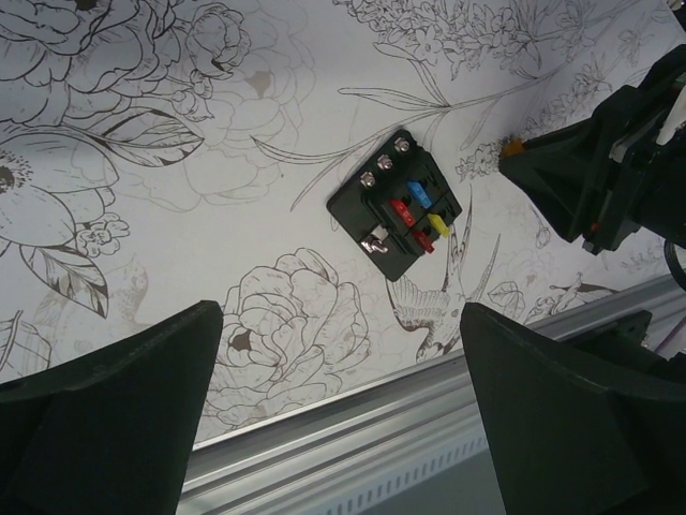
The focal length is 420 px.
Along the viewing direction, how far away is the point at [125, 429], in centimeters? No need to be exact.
9 cm or so.
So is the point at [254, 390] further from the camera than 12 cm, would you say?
Yes.
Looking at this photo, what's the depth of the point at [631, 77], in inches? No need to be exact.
Maybe 14 in.
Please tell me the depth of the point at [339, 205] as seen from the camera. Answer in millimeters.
Maybe 259 mm.
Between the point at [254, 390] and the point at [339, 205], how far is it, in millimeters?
They're about 140 mm apart.
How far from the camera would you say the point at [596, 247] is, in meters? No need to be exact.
About 0.25 m from the camera.
